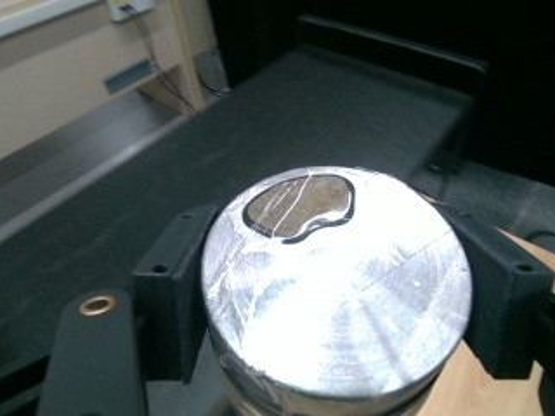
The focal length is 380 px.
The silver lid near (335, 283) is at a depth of 0.073 metres.
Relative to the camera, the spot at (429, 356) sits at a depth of 0.065 metres.
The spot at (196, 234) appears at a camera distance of 0.088 metres.
